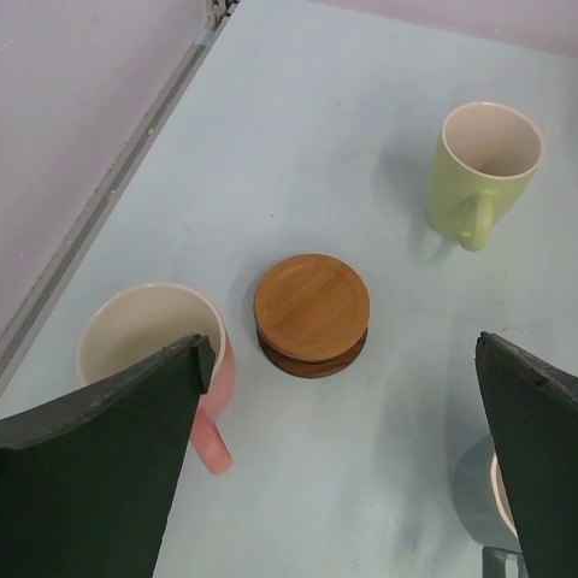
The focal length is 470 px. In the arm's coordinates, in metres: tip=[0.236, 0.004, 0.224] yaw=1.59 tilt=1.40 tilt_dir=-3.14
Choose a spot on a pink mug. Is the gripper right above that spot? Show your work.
Pink mug: pixel (149, 316)
Spot straight below the gripper: (326, 465)
Gap right in the image ~ -0.115 m
Gap up in the image ~ 0.077 m
Image right, in the arm's axes = (cos(yaw), sin(yaw)) = (cos(1.59), sin(1.59)) = (-0.019, 1.000)
Image up, in the arm's axes = (-sin(yaw), cos(yaw)) = (-1.000, -0.019)
Move = gap right * image right + gap up * image up = -0.115 * (-0.019, 1.000) + 0.077 * (-1.000, -0.019) = (-0.075, -0.116) m
Goal = tip + move = (0.236, 0.004) + (-0.075, -0.116) = (0.161, -0.112) m
Length of the move = sqrt((-0.075)**2 + (-0.116)**2) = 0.138 m
Lined up (within 0.02 m)? 0.138 >= 0.02, so no
